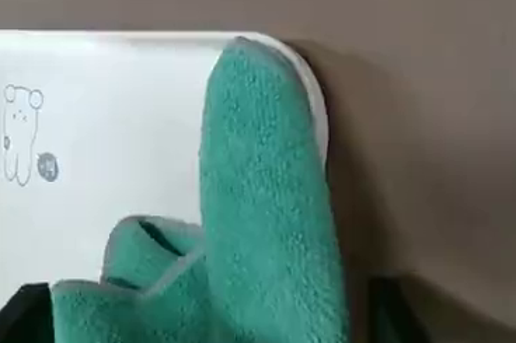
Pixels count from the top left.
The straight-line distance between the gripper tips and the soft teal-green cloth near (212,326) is 1.6 centimetres.
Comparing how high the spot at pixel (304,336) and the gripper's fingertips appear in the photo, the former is lower.
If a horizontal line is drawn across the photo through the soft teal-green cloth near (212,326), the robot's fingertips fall above it.
